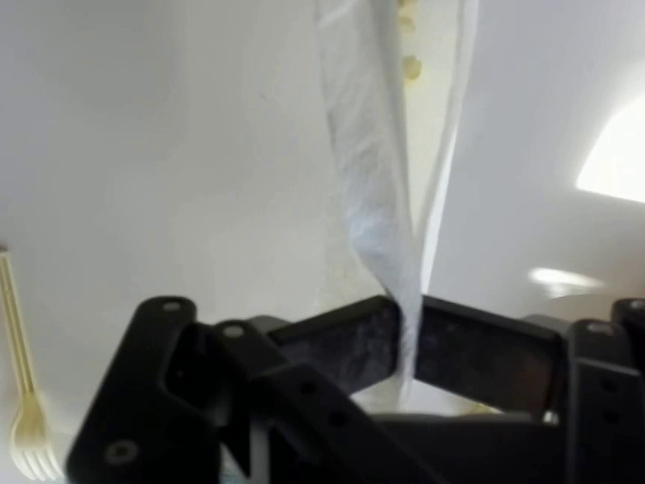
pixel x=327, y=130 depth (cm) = 28.0
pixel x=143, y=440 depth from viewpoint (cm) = 8.6
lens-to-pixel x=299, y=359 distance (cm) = 12.1
